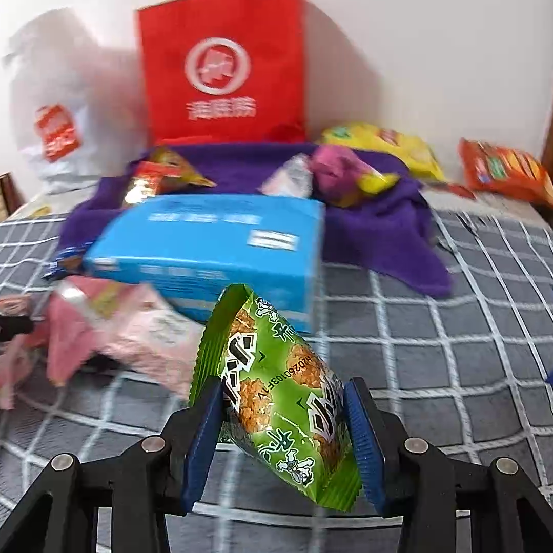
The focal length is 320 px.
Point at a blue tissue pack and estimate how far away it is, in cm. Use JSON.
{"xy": [191, 245], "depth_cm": 18.2}
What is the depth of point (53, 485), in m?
0.051
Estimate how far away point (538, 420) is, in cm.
14.2
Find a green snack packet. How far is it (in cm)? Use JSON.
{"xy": [285, 400], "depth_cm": 9.6}
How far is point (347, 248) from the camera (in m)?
0.247
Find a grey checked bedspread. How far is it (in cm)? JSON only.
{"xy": [462, 366], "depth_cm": 18.0}
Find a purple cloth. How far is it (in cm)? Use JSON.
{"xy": [385, 233], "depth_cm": 23.2}
